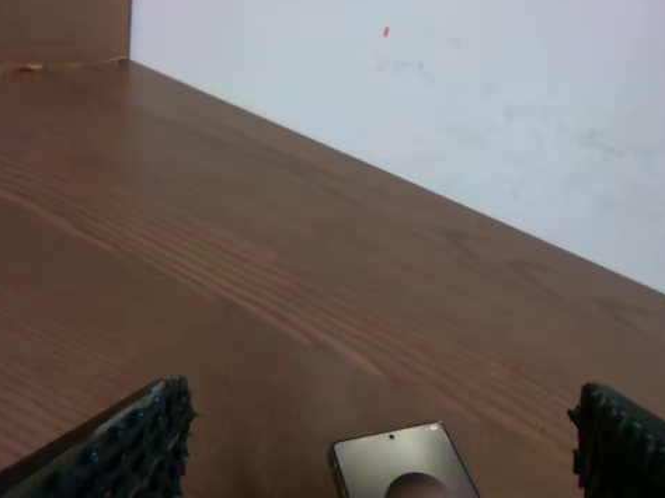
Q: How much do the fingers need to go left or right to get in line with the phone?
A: Best guess: 0.005 m right.
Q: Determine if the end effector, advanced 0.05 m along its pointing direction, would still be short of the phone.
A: yes
